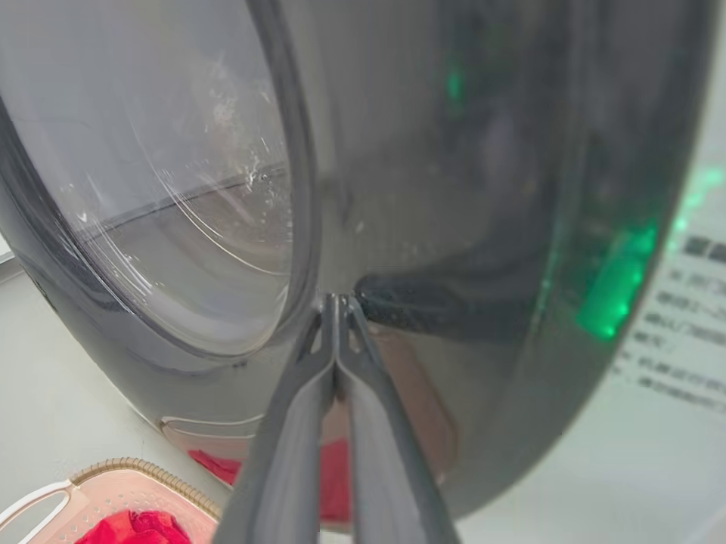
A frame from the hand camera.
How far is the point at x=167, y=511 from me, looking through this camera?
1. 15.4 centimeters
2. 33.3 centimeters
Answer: 2.
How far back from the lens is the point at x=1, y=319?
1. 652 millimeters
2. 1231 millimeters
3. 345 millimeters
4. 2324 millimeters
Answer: 1.
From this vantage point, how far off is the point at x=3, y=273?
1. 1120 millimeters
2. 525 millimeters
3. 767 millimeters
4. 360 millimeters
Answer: 3.
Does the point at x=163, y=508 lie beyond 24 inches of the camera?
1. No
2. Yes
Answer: 1.
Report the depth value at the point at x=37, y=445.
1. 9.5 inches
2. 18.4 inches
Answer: 2.
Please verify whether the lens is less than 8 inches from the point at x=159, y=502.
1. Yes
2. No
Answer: 2.
